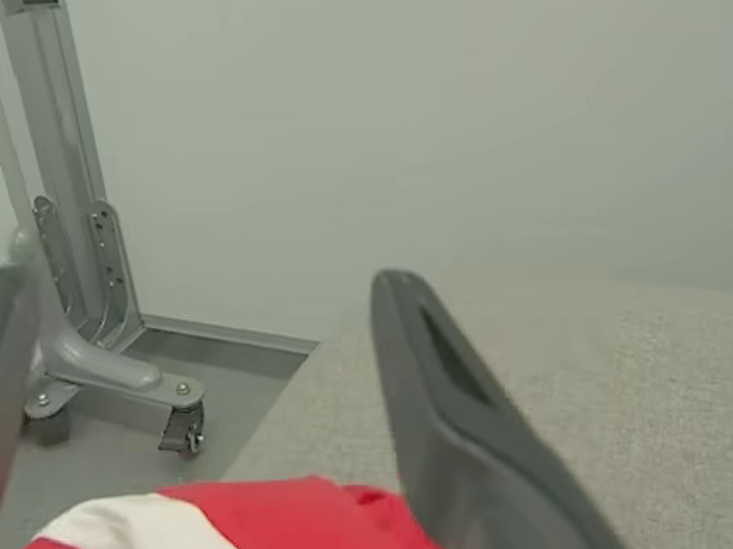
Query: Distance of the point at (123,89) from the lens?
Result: It's about 91.8 cm away.
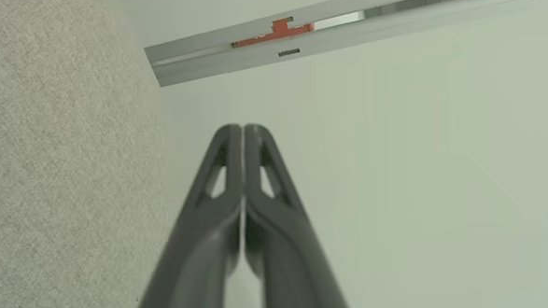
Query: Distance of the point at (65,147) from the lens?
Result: It's about 26.5 cm away.
